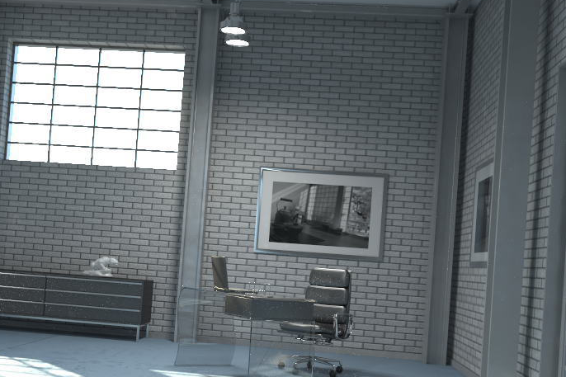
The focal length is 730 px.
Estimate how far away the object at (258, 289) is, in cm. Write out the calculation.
Edge pixels: (244, 295), (274, 295)
Physical size ≈ 22.9 cm
Size in pixels = 274 - 244 = 30 px
Distance = focal length · physical size / size in pixels = 730 · 22.9 / 30 = 557.2 cm
